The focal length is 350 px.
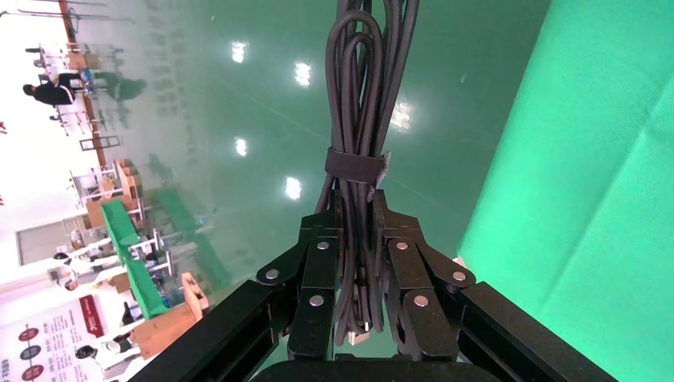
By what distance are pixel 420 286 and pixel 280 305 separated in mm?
43

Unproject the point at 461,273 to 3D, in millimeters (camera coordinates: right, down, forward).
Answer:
(39, 25, 109)

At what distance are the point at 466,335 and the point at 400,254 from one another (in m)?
0.031

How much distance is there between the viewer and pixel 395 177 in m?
0.411

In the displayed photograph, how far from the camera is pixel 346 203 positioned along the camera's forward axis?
0.482 feet

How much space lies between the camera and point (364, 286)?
159mm

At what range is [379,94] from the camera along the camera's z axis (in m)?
0.135

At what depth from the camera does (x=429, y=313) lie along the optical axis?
0.294 ft

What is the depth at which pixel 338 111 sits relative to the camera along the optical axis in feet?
0.456

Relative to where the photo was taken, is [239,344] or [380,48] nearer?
[239,344]

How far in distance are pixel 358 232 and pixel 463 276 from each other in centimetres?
5.3

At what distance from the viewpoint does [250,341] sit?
9.5 centimetres

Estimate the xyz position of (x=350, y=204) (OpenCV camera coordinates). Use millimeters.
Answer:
(5, 4, 147)

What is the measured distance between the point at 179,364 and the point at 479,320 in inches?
3.05

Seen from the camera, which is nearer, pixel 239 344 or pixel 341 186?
pixel 239 344

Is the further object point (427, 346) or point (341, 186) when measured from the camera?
point (341, 186)

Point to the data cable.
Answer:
[362, 103]

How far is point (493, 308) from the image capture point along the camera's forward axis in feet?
0.311
